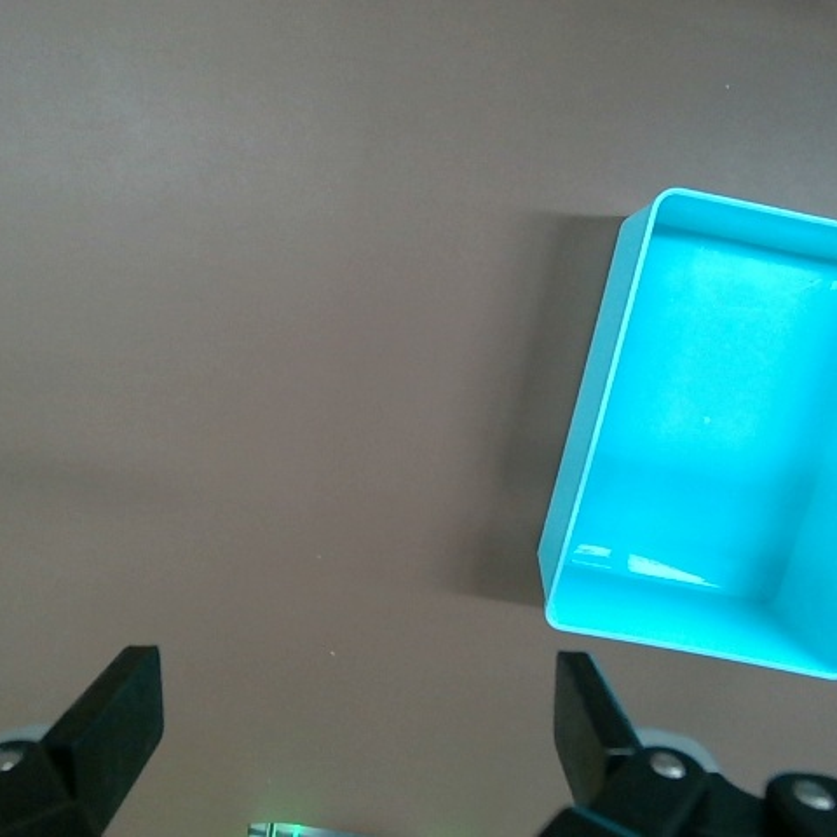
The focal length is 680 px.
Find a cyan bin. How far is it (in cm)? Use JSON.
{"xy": [579, 473], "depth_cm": 49.4}
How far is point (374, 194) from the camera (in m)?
0.535
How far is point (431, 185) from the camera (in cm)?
53.2
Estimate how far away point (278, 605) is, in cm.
61.6
